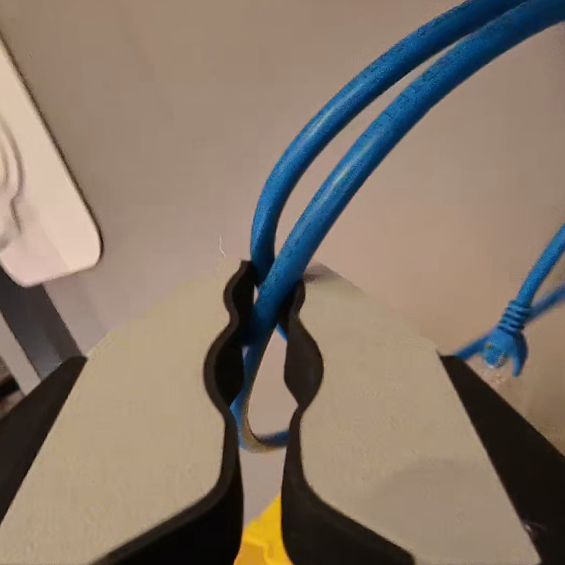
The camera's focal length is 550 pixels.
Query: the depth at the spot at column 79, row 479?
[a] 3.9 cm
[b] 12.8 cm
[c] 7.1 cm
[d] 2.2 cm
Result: c
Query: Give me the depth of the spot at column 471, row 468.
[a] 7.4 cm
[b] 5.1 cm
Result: a
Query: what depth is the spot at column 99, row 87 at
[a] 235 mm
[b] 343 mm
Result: b
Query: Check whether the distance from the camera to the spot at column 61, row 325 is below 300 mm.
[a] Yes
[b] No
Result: b
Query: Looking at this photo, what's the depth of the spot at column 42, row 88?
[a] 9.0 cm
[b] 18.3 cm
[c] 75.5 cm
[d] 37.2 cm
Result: d
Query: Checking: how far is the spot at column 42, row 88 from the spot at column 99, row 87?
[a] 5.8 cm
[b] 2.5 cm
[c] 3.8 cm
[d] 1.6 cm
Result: a
